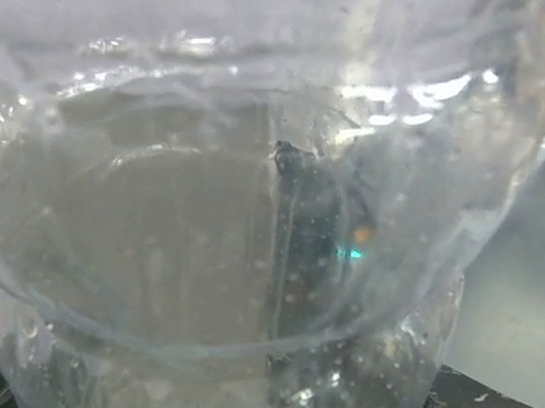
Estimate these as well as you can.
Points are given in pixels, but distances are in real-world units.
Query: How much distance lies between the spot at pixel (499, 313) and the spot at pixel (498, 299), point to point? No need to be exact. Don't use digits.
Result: Twenty-two millimetres
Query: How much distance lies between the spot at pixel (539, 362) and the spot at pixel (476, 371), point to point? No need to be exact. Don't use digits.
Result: Seventy-five millimetres
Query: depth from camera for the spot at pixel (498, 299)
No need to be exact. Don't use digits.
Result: Six hundred forty-eight millimetres
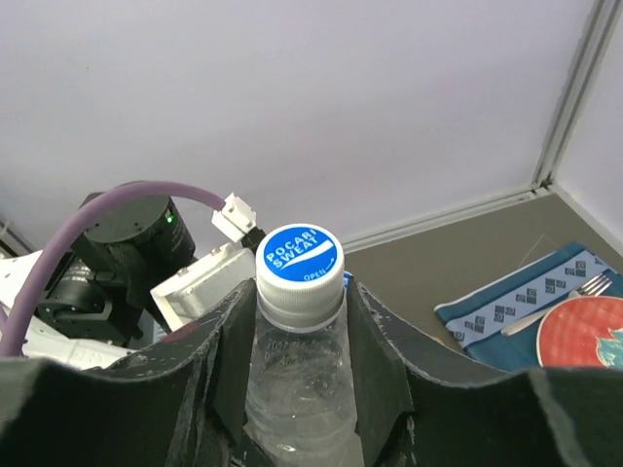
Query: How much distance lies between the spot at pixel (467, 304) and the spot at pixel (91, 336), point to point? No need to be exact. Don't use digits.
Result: Five hundred fifty-one millimetres
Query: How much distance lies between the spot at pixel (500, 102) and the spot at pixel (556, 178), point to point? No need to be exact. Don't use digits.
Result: Two hundred fifty-three millimetres
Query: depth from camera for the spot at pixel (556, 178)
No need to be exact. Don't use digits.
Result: Eight hundred four millimetres
